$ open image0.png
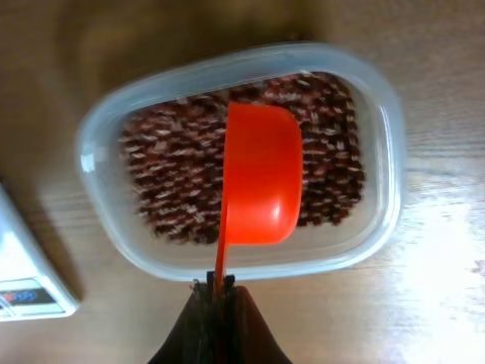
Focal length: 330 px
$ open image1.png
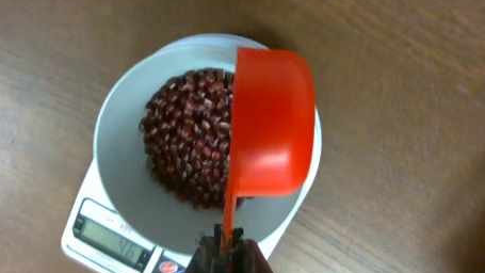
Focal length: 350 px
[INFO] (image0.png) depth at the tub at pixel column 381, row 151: 15 cm
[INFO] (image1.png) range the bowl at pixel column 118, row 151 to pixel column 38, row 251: 17 cm
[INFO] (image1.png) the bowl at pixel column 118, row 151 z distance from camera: 21 cm
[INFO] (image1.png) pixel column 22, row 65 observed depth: 28 cm
